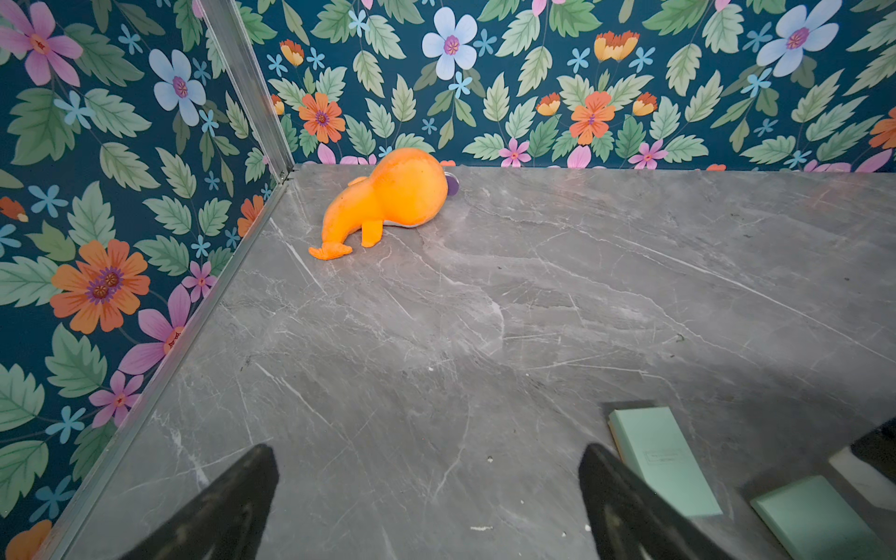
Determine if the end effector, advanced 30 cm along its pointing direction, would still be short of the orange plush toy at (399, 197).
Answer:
Yes
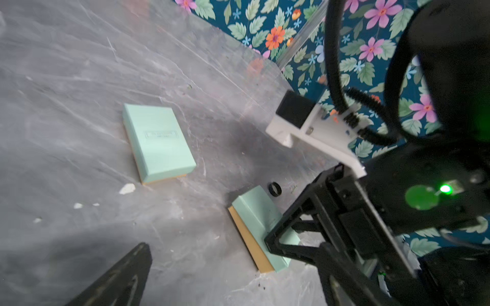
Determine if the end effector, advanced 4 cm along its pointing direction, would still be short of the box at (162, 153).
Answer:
Yes
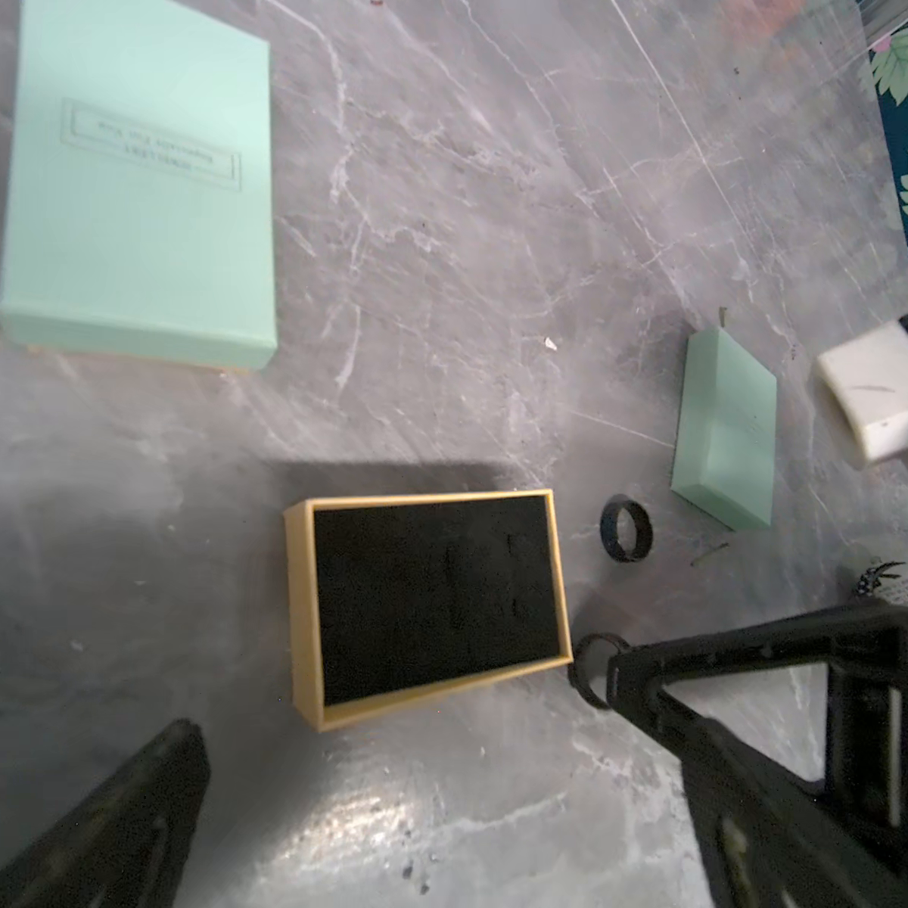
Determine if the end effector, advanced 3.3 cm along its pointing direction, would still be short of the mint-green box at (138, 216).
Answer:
Yes
